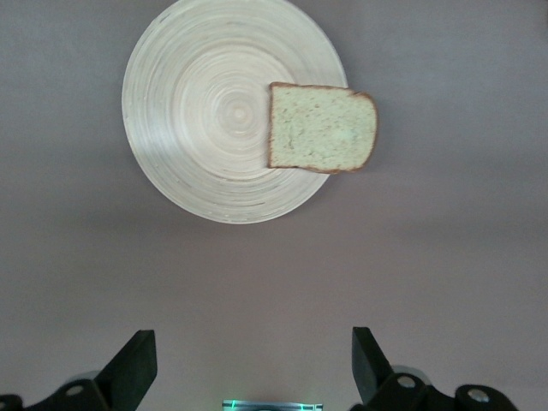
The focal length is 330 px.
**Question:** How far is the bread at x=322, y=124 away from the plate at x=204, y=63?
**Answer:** Roughly 7.1 inches.

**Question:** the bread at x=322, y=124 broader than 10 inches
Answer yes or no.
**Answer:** no

